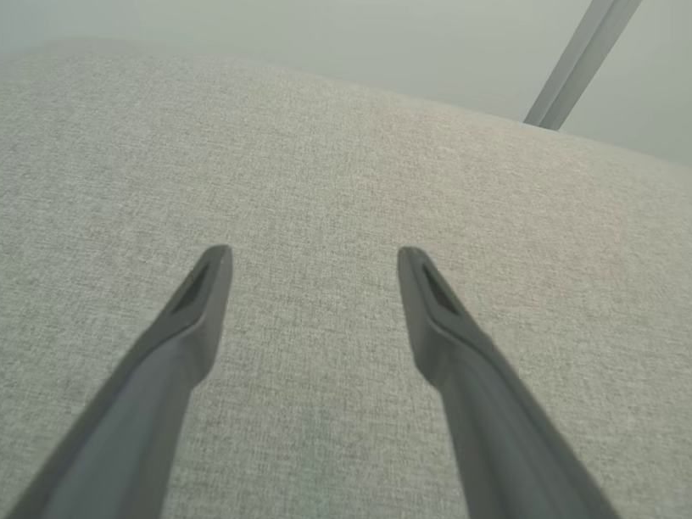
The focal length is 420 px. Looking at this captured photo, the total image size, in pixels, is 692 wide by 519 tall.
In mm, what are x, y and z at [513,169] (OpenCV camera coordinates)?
(121, -66, 306)

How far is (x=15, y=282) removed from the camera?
15.4 centimetres

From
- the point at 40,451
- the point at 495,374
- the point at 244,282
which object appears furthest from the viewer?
the point at 244,282

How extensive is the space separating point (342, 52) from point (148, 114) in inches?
18.36

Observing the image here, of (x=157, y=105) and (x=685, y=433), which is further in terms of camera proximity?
(x=157, y=105)

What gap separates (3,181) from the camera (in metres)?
0.19

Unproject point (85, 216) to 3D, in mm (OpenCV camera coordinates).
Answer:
(-125, -21, 184)

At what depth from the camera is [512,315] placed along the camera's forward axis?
0.675 feet

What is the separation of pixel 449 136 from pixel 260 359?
24.3 cm

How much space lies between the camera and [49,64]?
29.0cm

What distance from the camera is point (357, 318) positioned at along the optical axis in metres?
0.18

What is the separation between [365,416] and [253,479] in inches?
1.76

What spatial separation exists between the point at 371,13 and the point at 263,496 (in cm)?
64.8

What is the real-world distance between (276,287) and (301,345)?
3.0 cm

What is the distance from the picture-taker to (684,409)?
0.635ft

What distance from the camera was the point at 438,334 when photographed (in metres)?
0.08

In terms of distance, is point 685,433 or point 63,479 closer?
point 63,479

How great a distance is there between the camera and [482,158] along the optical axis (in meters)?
0.31

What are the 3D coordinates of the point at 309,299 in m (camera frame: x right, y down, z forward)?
(-0.016, 0.017, 0.183)

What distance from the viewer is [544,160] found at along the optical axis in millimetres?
332

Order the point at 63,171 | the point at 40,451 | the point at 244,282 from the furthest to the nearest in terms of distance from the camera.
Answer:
the point at 63,171 > the point at 244,282 > the point at 40,451

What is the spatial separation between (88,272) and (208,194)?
0.07 meters

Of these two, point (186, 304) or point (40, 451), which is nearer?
point (186, 304)
